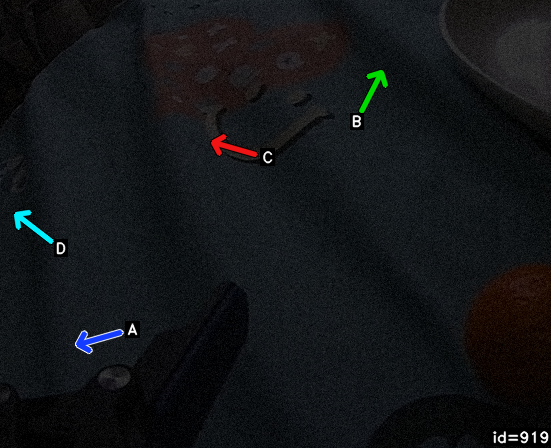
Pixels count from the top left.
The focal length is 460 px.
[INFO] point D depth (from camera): 0.26 m
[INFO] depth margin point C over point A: 0.08 m
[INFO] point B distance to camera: 0.25 m
